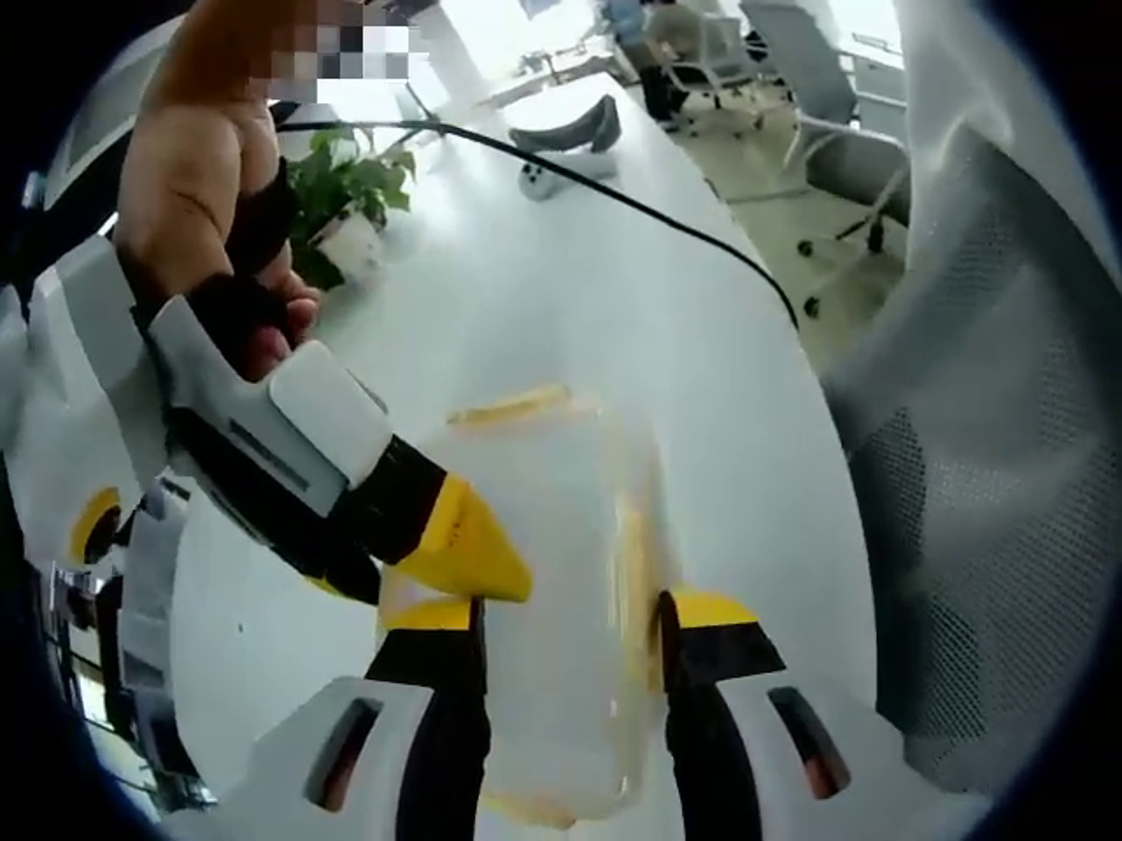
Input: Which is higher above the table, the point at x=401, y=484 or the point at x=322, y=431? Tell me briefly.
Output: The point at x=322, y=431 is higher.
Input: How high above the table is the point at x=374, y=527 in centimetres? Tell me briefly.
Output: Its height is 13.6 cm.
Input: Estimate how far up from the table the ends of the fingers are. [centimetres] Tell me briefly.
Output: The tips are 7.2 cm up.
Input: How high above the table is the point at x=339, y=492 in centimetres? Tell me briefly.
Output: It's 14.7 cm up.
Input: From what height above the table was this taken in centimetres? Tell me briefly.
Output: The camera is at 19.6 cm.
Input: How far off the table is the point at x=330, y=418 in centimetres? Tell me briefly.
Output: It's 16.0 cm up.
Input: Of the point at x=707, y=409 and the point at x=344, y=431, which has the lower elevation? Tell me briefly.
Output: It's the point at x=707, y=409.
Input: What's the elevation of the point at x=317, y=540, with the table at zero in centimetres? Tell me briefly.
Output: Its height is 11.4 cm.
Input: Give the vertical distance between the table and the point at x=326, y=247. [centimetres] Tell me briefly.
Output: Its height is 10.4 cm.
